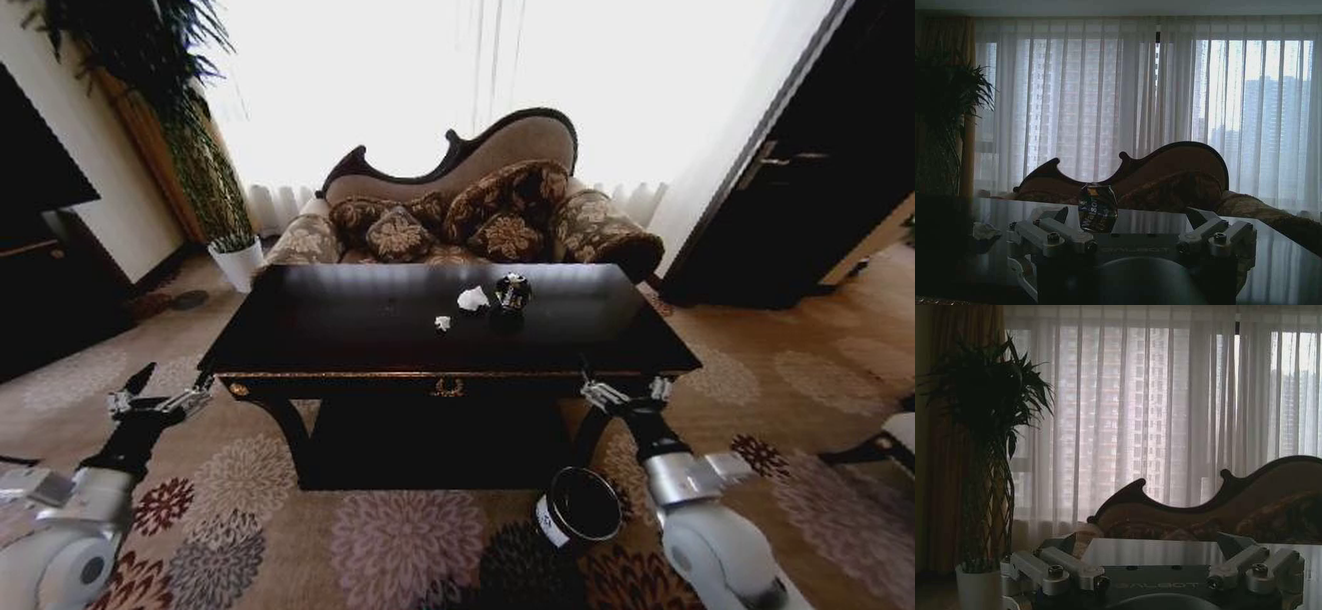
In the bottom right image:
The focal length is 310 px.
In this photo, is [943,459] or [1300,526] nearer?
[1300,526]

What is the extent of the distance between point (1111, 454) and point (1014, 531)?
104.4 centimetres

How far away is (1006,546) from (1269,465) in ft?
5.746

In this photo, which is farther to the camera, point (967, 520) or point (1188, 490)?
point (1188, 490)

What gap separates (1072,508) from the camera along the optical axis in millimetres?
2566

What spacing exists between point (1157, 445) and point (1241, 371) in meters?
0.947

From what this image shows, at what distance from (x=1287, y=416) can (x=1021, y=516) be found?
240.8cm

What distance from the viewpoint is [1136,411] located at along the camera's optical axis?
8.419ft

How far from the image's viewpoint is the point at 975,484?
1.891 metres

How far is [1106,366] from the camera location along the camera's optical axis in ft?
8.483

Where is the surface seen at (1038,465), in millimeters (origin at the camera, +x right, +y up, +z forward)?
(-676, -67, 2608)

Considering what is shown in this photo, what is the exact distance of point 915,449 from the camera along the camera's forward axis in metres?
2.346

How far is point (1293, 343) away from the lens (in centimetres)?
255.0

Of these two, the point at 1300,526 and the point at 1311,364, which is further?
the point at 1311,364

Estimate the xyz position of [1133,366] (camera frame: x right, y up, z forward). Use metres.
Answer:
(0.127, 0.756, 2.577)

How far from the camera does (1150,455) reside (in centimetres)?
255.4

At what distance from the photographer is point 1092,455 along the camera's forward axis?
257.2 cm

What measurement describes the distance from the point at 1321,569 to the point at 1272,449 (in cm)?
219.2

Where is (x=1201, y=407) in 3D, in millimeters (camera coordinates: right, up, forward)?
(692, 421, 2552)

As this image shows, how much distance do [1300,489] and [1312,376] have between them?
1.233 m

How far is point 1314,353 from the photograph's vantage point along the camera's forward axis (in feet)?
8.329
